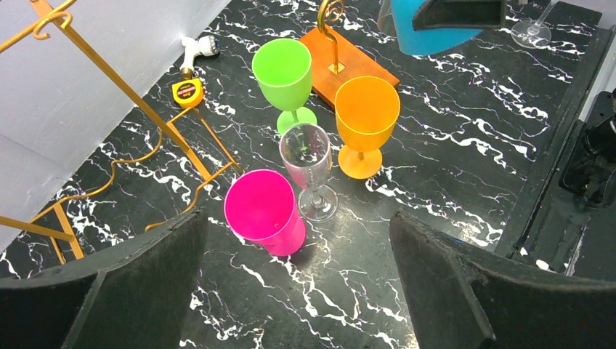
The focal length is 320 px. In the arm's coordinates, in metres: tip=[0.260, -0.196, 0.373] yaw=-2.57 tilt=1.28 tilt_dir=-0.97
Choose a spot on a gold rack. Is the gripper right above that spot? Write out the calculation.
Gold rack: pixel (57, 16)
Going straight down, the gripper lands at: (324, 280)
Error right in the picture: about -0.211 m
Error up in the picture: about 0.188 m
Picture right, in the arm's axes = (cos(yaw), sin(yaw)) = (cos(-2.57), sin(-2.57)) = (-0.841, -0.541)
Picture up, in the arm's axes = (-sin(yaw), cos(yaw)) = (0.541, -0.841)
Move = error right * picture right + error up * picture up = -0.211 * (-0.841, -0.541) + 0.188 * (0.541, -0.841) = (0.279, -0.044) m
Goal = tip + move = (0.260, -0.196) + (0.279, -0.044) = (0.539, -0.240) m
Distance to move = sqrt(0.279^2 + (-0.044)^2) = 0.282 m
Lined up (within 0.02 m)? 0.282 >= 0.02, so no
